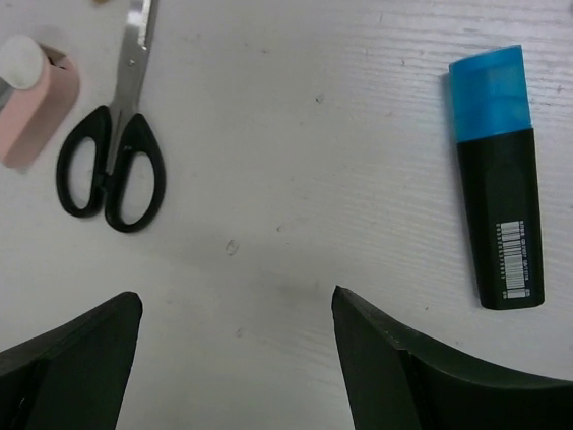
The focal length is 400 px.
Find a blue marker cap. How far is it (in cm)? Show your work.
Location: (488, 80)
Edges: (483, 53), (494, 135)
Size in the image = √((494 - 483)² + (135 - 53)²) = 83 px
Real size ≈ 3.2 cm
Distance from the camera = focal length × real size / size in the image = 400 × 3.2 / 83 = 15.4 cm
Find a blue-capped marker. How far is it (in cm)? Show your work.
Location: (495, 134)
Edges: (483, 53), (517, 307)
Size in the image = √((517 - 483)² + (307 - 53)²) = 256 px
Real size ≈ 10.3 cm
Distance from the camera = focal length × real size / size in the image = 400 × 10.3 / 256 = 16.1 cm
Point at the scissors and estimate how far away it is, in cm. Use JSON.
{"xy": [120, 131], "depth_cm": 20.9}
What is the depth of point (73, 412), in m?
0.094
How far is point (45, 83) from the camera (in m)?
0.197
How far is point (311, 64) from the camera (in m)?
0.184
